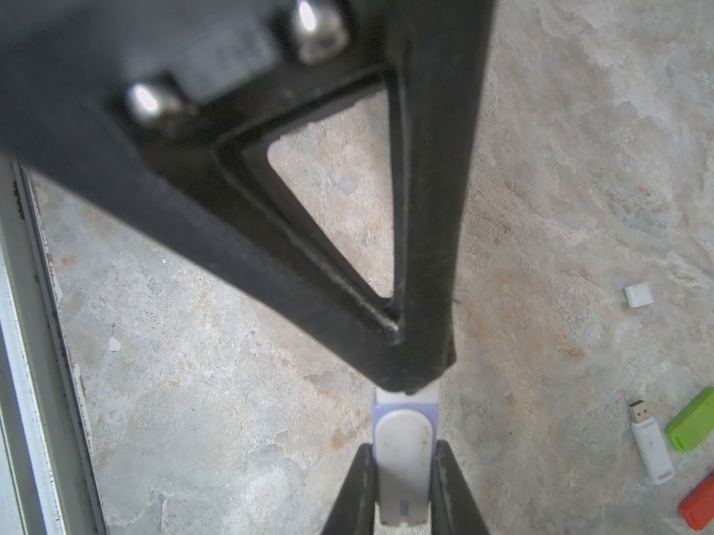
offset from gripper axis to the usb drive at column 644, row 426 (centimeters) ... 18.1 to the right and 10.3 down
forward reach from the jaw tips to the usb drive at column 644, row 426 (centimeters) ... 9.6
